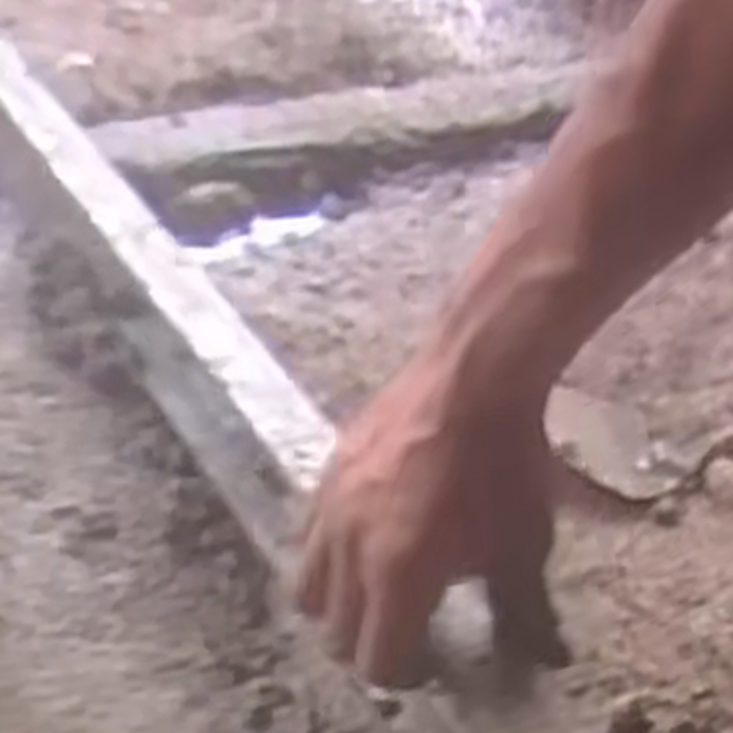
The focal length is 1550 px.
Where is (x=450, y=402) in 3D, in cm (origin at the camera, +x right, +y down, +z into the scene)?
(3.1, 1.3, 56.5)

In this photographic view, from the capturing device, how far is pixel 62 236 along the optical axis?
3.438 feet

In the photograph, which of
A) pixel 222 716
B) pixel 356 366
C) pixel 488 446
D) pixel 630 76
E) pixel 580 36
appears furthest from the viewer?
pixel 580 36

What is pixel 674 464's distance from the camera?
89.6cm

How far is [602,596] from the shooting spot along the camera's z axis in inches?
32.39

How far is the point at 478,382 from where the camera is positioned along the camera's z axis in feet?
1.852

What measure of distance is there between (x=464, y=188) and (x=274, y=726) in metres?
0.522

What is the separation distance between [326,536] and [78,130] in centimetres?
64.2

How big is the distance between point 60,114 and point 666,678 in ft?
2.186

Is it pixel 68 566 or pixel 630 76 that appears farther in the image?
pixel 68 566

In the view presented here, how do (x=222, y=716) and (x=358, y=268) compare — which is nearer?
(x=222, y=716)

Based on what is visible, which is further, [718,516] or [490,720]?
[718,516]

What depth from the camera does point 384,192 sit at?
3.821 ft

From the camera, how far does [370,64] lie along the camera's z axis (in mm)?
1403

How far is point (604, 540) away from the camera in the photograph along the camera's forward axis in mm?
851

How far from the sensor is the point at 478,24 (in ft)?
4.847

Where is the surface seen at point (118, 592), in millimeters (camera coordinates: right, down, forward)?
(-127, 117, 818)

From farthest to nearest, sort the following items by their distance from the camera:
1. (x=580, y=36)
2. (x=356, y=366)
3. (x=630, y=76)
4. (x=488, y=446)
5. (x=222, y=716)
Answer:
(x=580, y=36)
(x=356, y=366)
(x=222, y=716)
(x=488, y=446)
(x=630, y=76)

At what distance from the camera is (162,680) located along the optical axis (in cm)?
77.2

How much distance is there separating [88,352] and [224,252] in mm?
195

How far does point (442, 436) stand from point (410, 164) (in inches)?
24.93

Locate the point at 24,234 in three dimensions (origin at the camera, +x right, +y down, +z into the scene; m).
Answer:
(-0.231, -0.090, 1.074)

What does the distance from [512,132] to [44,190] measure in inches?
13.87
